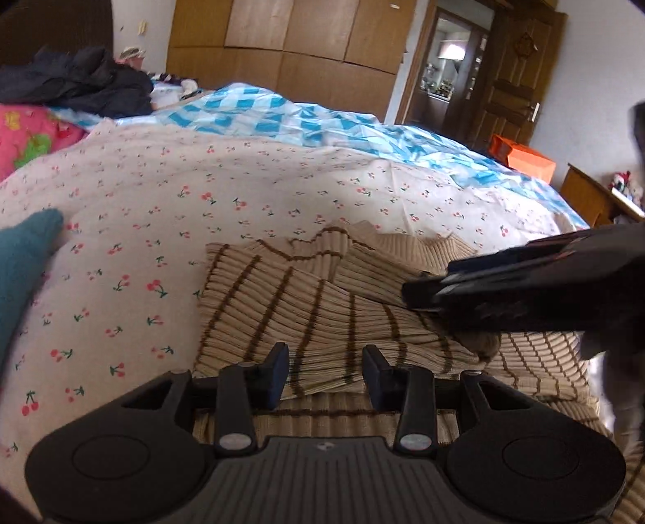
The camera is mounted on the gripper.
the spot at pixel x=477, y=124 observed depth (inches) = 105.4
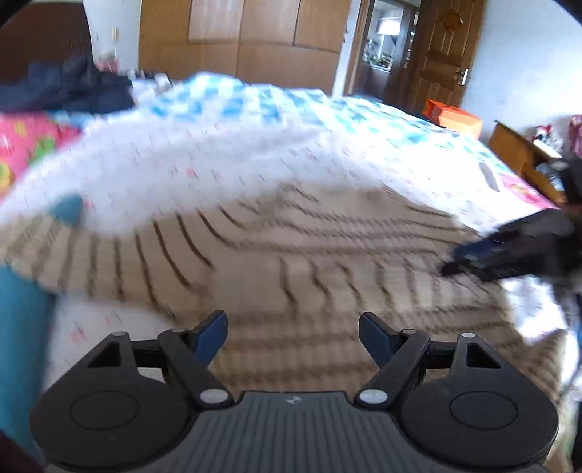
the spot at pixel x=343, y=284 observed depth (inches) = 9.8
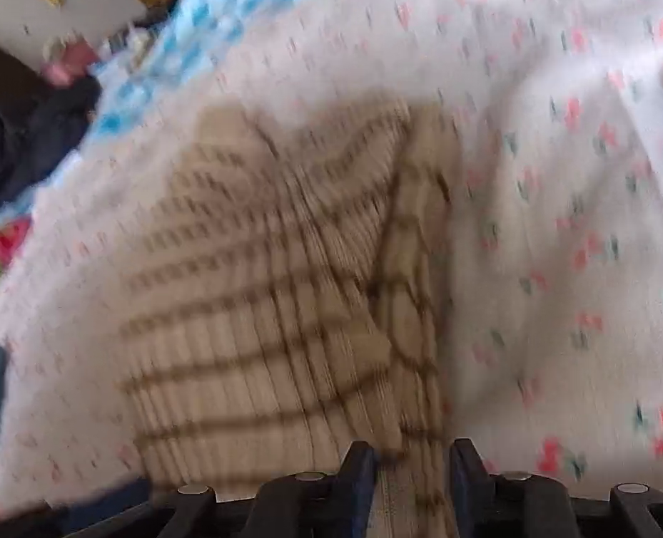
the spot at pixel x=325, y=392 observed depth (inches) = 7.9
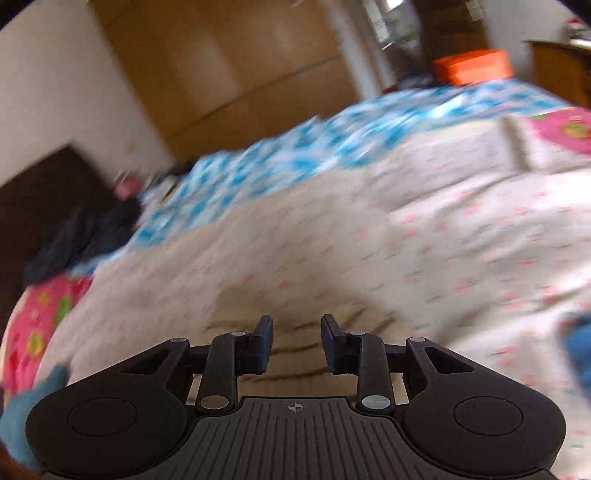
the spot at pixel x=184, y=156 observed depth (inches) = 87.2
